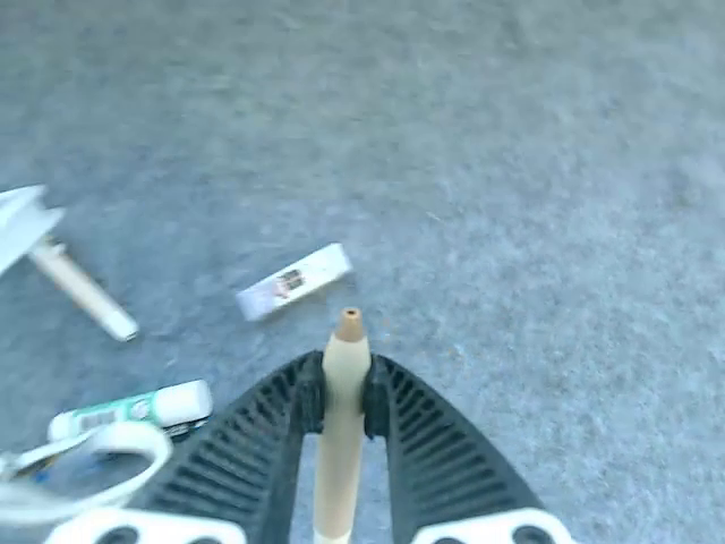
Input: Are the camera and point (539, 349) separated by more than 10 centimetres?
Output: yes
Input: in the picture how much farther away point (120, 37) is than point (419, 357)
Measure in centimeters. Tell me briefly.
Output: Approximately 4.6 centimetres.
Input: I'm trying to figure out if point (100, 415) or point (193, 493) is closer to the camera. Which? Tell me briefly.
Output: Looks like point (193, 493).
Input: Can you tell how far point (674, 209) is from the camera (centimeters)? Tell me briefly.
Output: Maybe 26.2 centimetres.
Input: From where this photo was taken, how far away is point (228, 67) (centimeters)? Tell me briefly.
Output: The camera is 30.1 centimetres from point (228, 67).
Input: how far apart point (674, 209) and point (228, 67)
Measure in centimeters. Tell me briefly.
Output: roughly 25.8 centimetres
